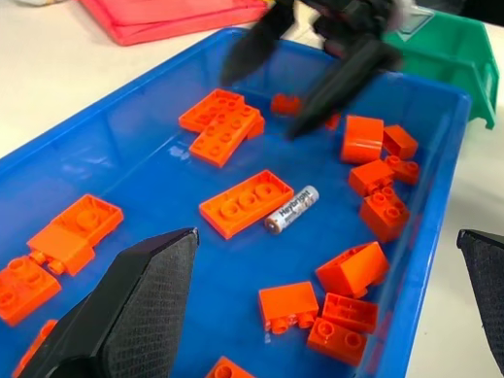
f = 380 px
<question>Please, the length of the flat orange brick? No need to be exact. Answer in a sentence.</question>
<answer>The real-world length of the flat orange brick comes to approximately 60mm.</answer>
